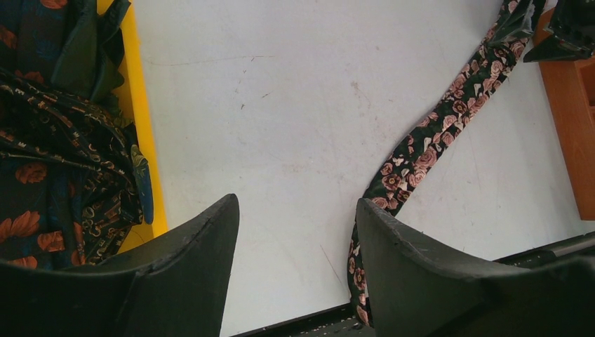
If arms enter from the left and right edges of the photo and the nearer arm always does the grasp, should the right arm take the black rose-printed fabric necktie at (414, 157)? yes
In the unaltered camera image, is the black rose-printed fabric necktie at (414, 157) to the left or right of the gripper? right
